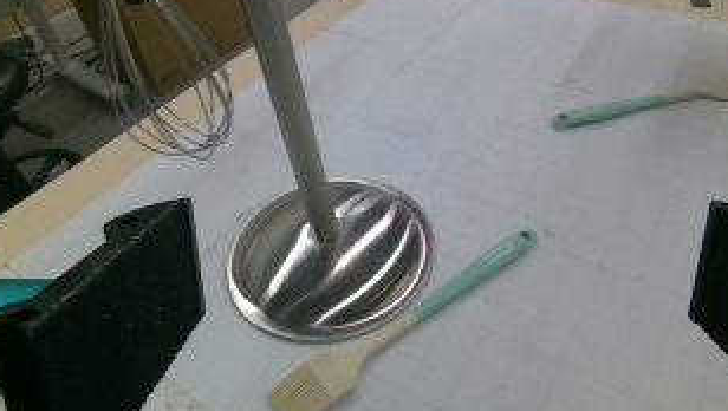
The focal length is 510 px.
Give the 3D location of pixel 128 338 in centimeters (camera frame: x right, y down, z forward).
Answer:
(-3.3, 1.9, 7.5)

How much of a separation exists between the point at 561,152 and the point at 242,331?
282 mm

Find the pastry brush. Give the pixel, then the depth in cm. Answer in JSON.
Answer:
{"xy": [403, 322], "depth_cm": 31.9}

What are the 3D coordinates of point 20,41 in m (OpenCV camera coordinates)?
(-1.359, -0.653, 2.088)

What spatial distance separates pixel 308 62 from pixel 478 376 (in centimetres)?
39.2

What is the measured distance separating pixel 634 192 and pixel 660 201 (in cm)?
1.9

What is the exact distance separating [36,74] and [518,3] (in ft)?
6.391

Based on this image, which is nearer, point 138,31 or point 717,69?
point 717,69

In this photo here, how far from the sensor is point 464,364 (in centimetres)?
29.8

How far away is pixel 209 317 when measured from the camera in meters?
0.344

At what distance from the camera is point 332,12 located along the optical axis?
0.682 meters

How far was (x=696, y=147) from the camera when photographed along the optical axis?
398 mm

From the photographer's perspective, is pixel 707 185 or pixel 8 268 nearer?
pixel 707 185

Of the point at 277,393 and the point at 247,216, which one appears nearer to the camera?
the point at 277,393

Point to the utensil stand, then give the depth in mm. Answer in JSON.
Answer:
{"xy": [329, 256], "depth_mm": 354}

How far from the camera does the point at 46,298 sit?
6.4cm

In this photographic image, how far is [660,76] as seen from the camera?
0.471m

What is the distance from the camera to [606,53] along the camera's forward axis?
0.510 metres

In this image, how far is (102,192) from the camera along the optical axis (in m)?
0.457
